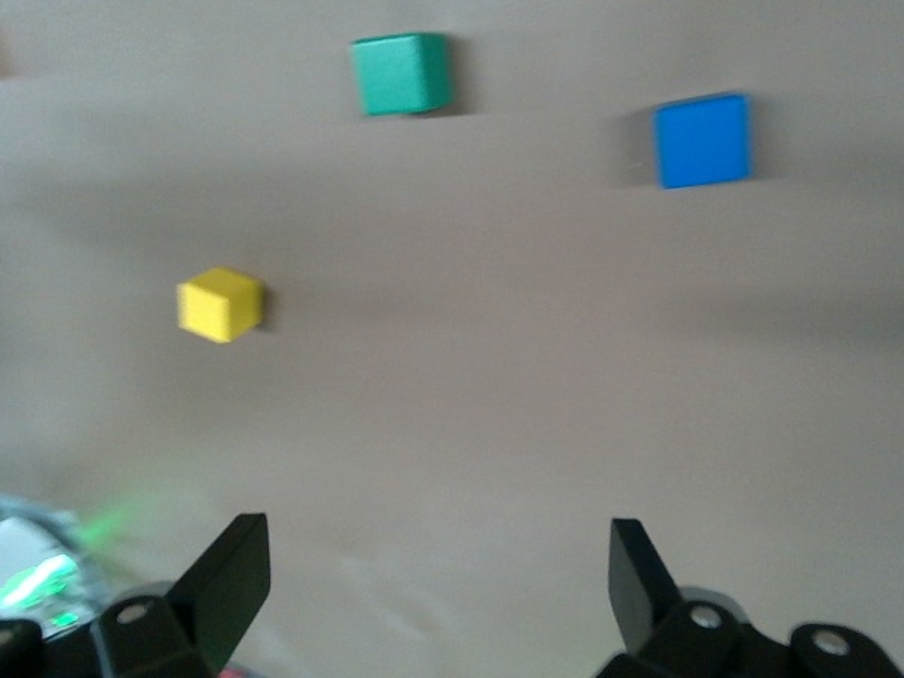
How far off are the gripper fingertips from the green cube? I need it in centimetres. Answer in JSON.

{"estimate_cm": 31.9}

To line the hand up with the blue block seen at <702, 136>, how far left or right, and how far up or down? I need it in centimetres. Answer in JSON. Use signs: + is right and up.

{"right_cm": 14.2, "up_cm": 14.7}

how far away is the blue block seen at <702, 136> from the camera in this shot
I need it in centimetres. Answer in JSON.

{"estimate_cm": 34.4}

